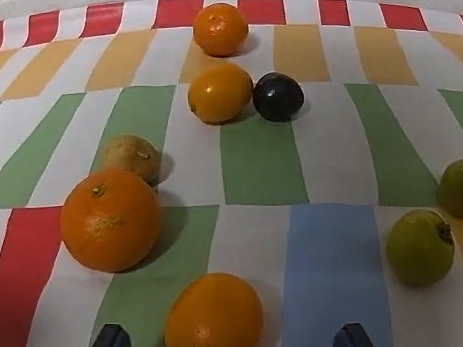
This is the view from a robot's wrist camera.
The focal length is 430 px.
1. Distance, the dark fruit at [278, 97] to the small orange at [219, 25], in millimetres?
96 millimetres
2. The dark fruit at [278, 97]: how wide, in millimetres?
27 millimetres
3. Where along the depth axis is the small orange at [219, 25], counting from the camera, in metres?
0.284 metres
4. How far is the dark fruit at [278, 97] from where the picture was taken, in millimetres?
229 millimetres
